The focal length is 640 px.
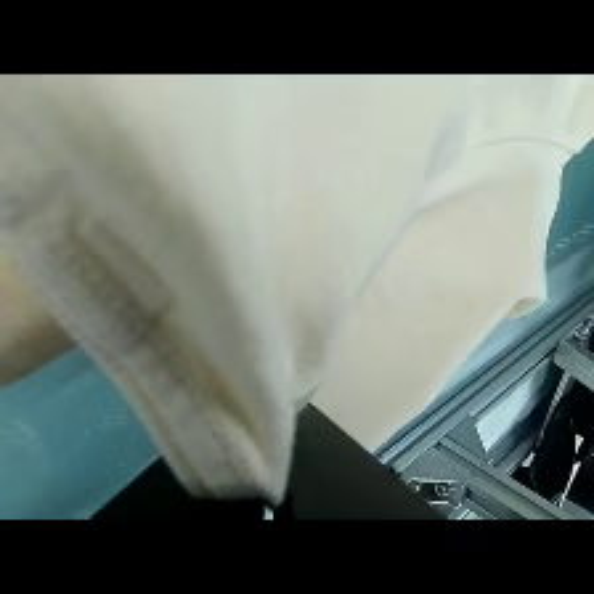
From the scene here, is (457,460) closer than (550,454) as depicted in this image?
Yes

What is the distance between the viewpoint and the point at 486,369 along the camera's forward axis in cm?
41.3

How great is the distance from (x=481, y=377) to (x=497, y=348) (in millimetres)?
22

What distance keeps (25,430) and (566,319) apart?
1.378 ft

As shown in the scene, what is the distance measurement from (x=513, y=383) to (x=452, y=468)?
3.54 inches

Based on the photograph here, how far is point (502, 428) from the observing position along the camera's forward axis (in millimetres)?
478

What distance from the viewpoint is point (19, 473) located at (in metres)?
0.173

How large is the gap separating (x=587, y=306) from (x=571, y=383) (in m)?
0.074

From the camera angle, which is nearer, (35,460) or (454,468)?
(35,460)

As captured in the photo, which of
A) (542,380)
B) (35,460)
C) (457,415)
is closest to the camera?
(35,460)

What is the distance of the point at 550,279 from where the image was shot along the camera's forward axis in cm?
42.3

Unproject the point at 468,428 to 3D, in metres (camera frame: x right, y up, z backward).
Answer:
(0.124, -0.078, -0.412)

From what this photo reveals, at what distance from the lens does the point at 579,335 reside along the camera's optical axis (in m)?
0.479

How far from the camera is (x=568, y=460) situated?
21.29 inches

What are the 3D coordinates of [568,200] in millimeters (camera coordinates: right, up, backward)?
(177, 65, -387)

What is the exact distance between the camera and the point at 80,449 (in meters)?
0.186

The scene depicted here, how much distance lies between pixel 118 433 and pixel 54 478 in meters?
0.022

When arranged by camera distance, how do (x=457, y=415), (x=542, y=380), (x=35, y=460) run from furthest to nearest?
(x=542, y=380) → (x=457, y=415) → (x=35, y=460)

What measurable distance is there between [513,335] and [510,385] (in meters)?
0.046

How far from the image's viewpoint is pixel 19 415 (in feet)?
0.536

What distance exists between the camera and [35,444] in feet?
0.566

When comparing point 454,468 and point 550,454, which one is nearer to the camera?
point 454,468

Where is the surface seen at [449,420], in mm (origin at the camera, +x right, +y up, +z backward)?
(106, -70, -392)
